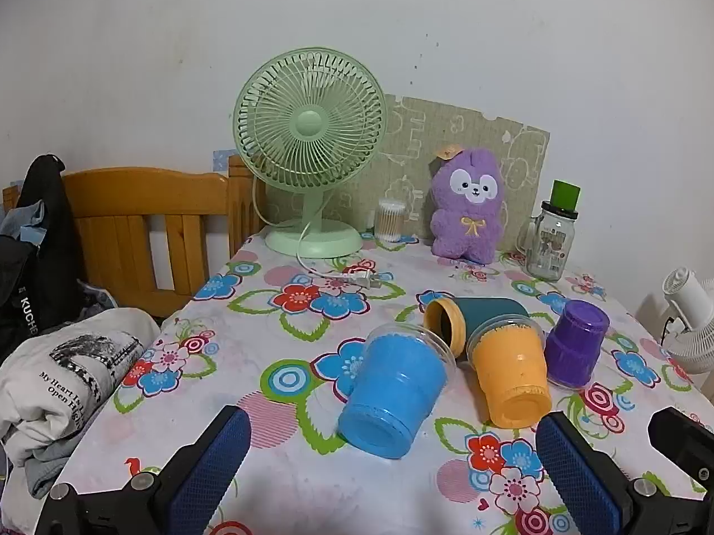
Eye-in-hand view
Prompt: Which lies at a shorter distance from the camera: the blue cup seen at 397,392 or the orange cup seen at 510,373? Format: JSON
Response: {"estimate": "blue cup"}

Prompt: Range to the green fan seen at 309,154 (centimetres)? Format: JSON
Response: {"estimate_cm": 42.3}

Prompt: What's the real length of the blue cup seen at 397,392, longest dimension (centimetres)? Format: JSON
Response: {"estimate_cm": 10.1}

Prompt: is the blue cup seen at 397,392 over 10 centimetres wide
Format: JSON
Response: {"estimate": false}

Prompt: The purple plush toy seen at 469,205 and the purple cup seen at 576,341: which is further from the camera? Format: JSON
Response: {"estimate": "purple plush toy"}

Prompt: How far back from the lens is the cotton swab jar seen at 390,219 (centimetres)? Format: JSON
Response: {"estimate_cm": 64.0}

